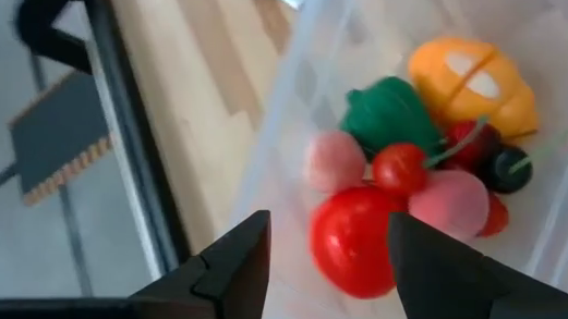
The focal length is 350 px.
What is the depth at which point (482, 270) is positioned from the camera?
6.5cm

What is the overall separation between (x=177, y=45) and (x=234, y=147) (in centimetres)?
10.8

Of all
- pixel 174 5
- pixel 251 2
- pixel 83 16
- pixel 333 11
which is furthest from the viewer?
pixel 83 16

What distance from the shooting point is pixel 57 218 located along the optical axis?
5.714ft

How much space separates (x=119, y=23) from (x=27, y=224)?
76.92 inches

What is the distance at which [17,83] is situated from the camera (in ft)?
6.68

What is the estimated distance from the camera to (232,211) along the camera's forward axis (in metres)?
0.26

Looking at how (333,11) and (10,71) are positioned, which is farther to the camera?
(10,71)

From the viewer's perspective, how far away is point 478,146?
6.18 inches

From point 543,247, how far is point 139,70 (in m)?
0.32

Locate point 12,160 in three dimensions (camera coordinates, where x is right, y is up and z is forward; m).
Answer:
(-1.463, -0.007, 1.973)

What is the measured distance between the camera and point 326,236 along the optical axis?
0.17 meters

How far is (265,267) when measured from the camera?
0.09 metres

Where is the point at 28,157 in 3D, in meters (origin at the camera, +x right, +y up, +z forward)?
(-1.327, 0.010, 1.900)

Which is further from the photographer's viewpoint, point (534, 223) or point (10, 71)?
point (10, 71)

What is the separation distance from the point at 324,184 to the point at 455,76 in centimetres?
8.2

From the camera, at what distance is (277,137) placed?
0.802ft

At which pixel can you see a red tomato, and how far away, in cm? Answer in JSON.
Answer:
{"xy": [350, 240], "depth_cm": 16.1}
